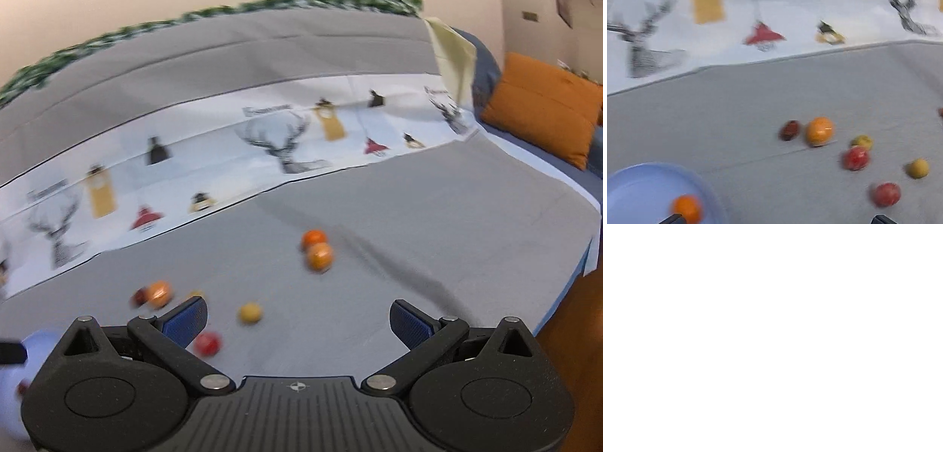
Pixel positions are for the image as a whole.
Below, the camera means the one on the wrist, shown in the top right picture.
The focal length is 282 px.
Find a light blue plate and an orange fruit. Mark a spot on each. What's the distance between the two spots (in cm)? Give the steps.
Light blue plate: pixel (631, 188), depth ≈ 32.8 cm
Orange fruit: pixel (687, 208), depth ≈ 29.8 cm
Gap across the image ≈ 9.3 cm
Depth gap = 32.8 − 29.8 = 3.0 cm
Distance = √(gap across the image² + depth gap²) = √(9.3² + 3.0²) = 9.8 cm
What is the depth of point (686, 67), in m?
0.488
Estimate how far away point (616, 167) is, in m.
0.359
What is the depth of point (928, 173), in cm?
36.8
